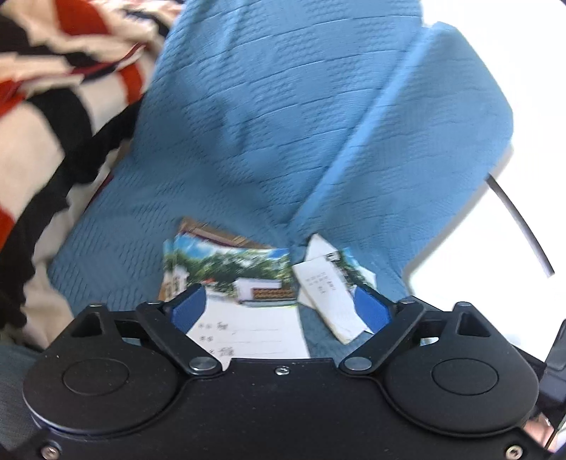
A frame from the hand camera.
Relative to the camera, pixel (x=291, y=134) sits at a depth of 430 mm.
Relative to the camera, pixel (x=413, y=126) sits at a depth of 388 mm.
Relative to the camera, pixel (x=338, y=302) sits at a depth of 481 mm.
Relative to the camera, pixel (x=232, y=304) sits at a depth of 328 mm.
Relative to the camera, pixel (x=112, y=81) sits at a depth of 317 mm.
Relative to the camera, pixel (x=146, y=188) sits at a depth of 412 mm.
